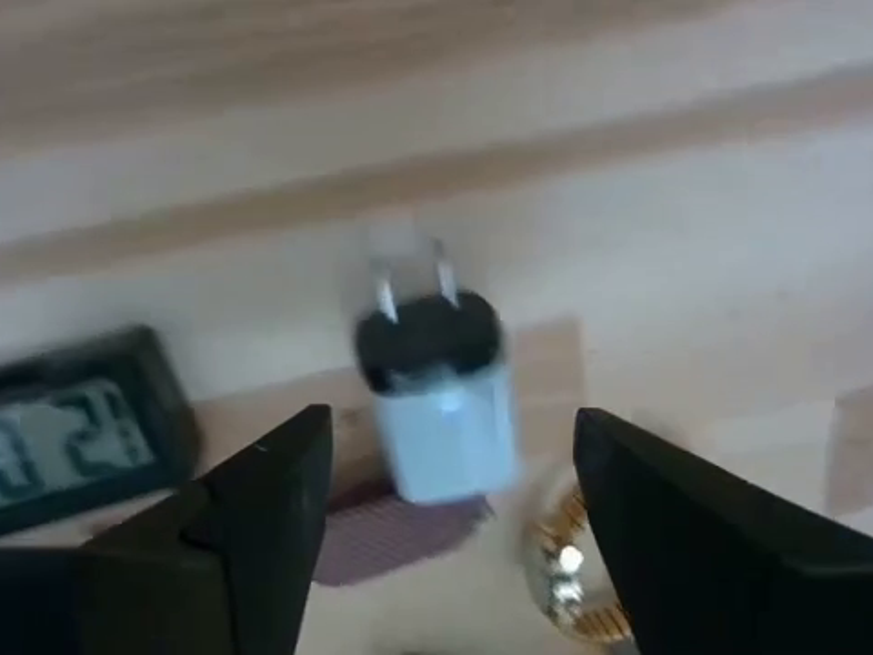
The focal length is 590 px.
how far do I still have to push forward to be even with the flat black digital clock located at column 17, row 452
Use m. 0.009 m
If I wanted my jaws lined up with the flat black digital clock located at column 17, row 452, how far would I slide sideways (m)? left 0.089 m
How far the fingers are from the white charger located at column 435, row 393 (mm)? 8 mm
